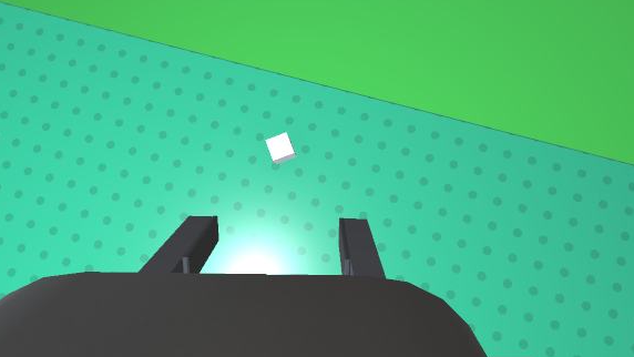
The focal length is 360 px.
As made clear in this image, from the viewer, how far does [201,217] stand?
145 millimetres

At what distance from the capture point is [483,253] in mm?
356

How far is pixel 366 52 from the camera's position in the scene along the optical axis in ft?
3.656

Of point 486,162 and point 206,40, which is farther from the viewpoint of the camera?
point 206,40

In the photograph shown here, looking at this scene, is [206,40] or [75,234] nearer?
[75,234]

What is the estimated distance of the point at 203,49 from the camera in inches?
45.03

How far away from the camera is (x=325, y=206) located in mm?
370

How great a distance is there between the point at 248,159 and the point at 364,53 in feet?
2.782

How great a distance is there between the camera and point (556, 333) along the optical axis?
1.123ft

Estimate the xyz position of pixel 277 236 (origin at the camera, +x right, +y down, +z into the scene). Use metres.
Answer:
(-0.040, 0.059, 0.369)

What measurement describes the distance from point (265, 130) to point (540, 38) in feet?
3.589

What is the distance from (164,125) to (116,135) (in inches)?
2.05

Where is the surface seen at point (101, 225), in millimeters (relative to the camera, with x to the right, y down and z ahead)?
(-222, 48, 380)

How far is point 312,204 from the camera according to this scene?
37.1cm

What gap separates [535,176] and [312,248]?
0.783 ft

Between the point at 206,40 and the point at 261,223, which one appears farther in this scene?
the point at 206,40

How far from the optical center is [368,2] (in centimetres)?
113.7

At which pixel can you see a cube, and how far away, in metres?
[280,148], 0.358 metres
